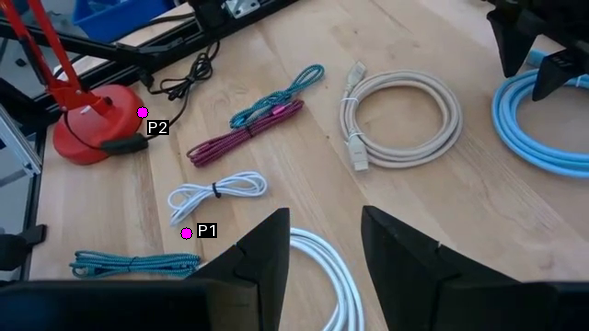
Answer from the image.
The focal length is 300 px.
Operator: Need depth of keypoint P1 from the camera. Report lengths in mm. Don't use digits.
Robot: Three hundred fifty-one millimetres
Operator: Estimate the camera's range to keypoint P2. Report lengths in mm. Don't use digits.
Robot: Four hundred seventy-five millimetres
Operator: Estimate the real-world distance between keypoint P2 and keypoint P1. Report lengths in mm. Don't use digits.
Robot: Two hundred thirty-nine millimetres
